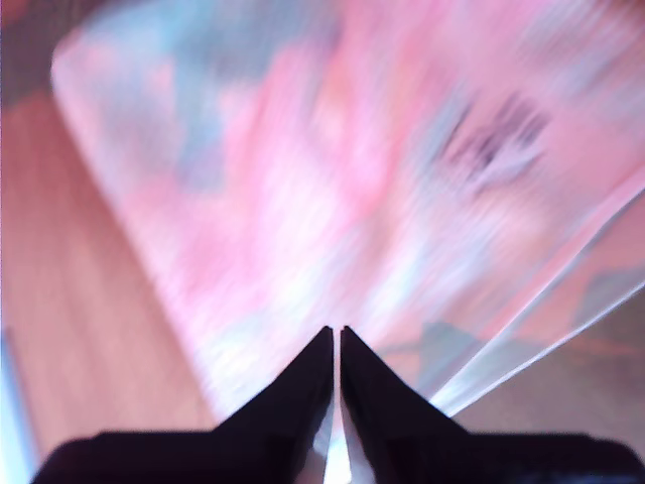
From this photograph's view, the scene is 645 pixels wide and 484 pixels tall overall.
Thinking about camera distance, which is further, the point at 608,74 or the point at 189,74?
the point at 189,74

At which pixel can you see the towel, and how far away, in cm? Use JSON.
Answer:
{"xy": [333, 171], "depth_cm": 20.9}

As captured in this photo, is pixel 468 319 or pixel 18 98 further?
pixel 18 98

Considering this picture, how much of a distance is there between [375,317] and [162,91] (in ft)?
0.54

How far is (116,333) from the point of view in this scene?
0.24 meters

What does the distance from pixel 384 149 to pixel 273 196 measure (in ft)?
0.18

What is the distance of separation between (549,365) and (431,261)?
58 millimetres

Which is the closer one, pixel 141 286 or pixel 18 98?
pixel 141 286

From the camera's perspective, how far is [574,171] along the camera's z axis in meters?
0.18

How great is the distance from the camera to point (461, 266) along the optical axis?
0.19 metres

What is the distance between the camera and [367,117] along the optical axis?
206 mm

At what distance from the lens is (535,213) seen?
0.18 m

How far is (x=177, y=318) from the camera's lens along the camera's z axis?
8.92 inches

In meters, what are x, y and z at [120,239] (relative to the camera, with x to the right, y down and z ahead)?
(-0.111, -0.003, 0.243)

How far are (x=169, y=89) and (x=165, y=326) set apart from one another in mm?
124

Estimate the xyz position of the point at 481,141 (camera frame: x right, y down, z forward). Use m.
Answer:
(0.063, -0.043, 0.190)

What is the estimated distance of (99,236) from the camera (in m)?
0.25

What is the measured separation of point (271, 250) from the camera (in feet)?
0.70
